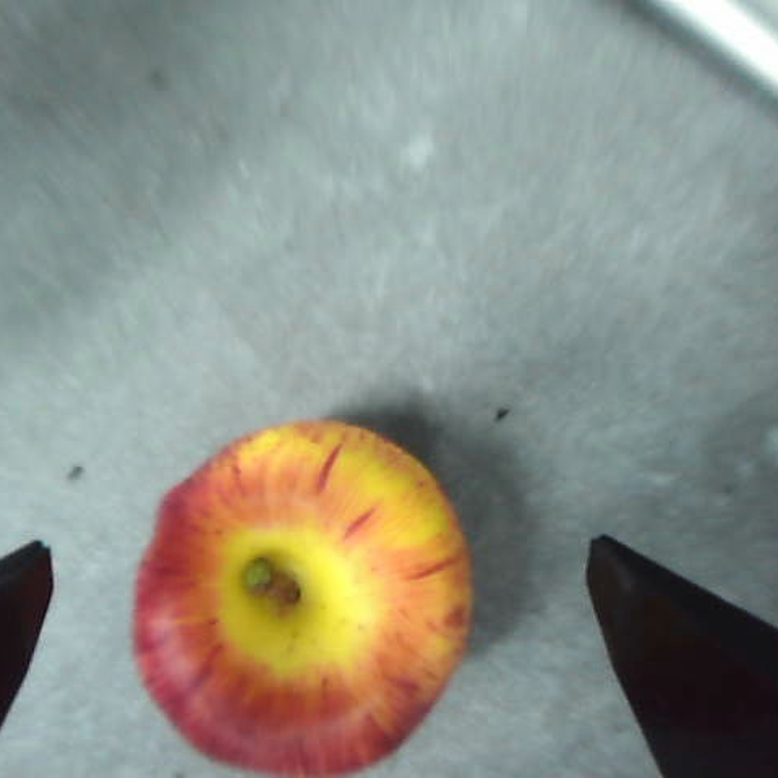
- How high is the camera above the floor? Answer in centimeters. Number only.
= 20
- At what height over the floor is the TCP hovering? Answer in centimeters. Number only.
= 8
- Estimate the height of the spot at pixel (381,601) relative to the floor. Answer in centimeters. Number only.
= 6
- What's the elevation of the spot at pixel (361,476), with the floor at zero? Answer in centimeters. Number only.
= 6
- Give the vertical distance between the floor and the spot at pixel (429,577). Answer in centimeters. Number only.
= 6
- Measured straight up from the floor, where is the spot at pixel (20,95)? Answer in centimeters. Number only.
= 0
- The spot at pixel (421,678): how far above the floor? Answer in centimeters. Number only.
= 6
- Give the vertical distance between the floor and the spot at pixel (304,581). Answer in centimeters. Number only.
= 6
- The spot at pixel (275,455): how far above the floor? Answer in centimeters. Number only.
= 6
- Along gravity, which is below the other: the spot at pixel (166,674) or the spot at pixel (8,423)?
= spot at pixel (8,423)
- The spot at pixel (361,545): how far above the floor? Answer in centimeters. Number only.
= 6
